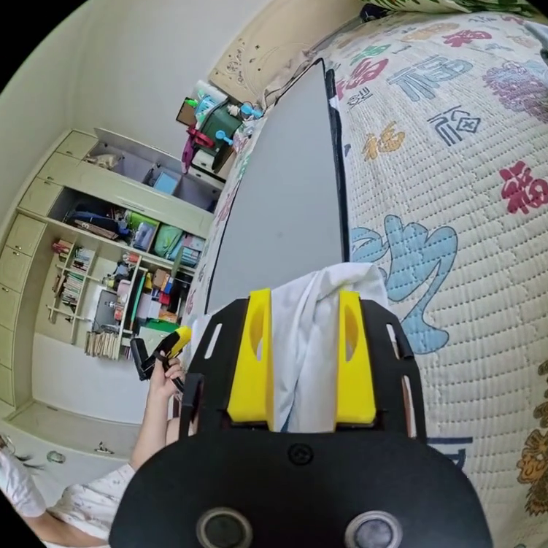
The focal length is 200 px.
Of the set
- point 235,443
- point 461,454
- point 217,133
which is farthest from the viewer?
point 217,133

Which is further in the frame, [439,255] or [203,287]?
[203,287]

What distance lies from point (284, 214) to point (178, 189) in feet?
13.05

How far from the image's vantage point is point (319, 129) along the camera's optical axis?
18.52 inches

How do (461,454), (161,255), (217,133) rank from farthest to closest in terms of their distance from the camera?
(161,255), (217,133), (461,454)

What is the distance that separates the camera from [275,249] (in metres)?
0.42

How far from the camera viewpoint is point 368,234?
0.26 meters

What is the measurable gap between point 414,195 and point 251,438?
293 millimetres

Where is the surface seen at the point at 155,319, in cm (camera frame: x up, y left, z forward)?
(-71.0, 201.4, 315.4)

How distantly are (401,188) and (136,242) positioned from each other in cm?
366.9

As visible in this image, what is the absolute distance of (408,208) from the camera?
0.22 m

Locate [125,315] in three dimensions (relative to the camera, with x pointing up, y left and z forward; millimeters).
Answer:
(-549, 2268, 2681)

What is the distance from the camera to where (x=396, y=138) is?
268mm

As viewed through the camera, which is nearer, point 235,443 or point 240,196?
point 235,443

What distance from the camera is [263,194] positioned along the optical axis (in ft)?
2.01

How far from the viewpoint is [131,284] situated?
2786 mm

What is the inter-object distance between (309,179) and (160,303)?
3.64 meters

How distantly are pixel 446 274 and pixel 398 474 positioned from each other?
0.20 meters

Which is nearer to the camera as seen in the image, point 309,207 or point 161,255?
point 309,207

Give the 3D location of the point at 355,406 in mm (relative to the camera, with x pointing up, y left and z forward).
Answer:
(-43, -26, 54)

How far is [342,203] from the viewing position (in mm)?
306

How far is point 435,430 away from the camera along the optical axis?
114 mm

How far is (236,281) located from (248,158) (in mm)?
908
